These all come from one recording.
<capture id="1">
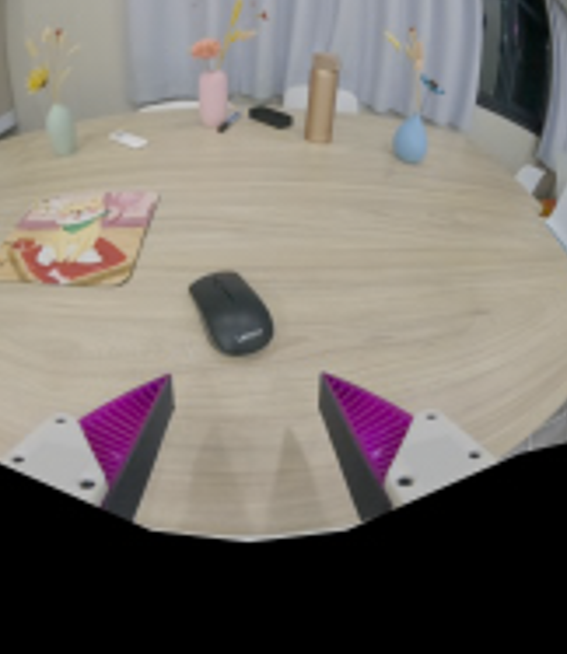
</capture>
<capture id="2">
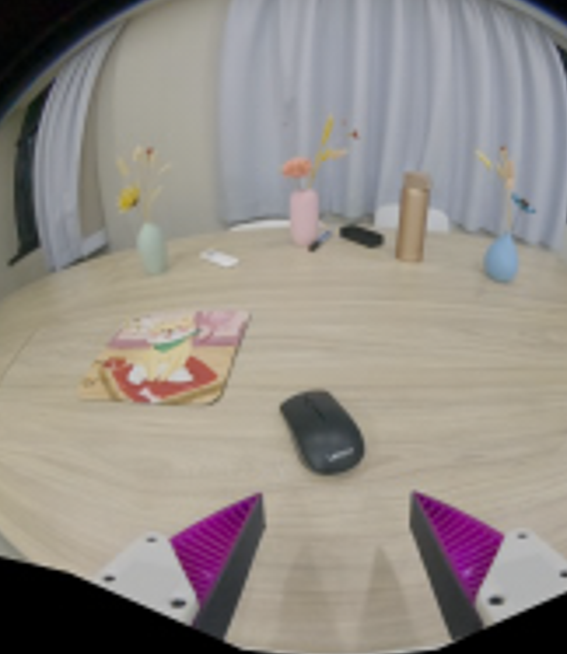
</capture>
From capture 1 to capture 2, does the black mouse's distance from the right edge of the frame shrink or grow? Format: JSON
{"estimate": "shrink"}
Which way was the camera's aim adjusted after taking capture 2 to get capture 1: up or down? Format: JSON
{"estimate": "down"}
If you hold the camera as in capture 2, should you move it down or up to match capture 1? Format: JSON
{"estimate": "down"}
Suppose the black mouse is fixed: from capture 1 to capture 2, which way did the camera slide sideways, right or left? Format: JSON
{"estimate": "left"}
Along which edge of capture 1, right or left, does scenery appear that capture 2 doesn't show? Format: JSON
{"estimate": "right"}
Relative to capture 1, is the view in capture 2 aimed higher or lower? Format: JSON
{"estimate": "higher"}
